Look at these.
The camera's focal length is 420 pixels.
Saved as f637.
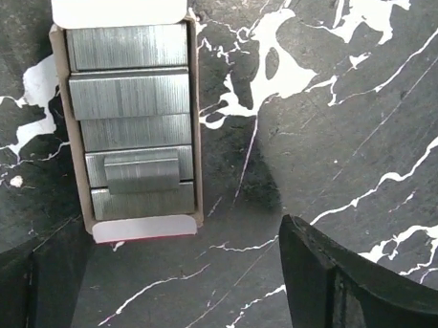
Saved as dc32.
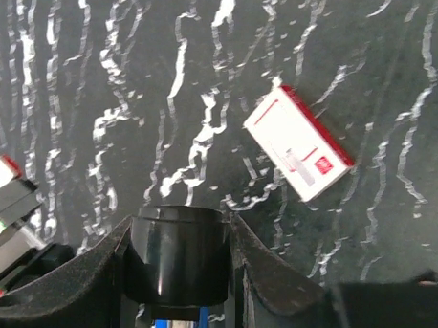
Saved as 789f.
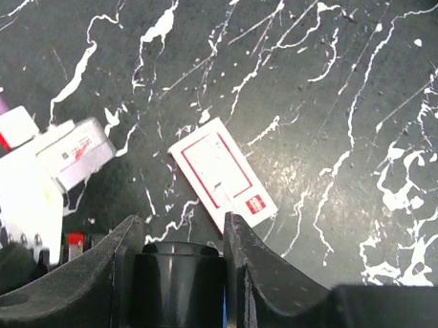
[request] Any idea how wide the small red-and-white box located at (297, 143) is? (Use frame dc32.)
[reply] I'd say 1.6 inches.
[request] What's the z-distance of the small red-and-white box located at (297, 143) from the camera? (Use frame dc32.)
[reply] 10.4 inches from the camera.
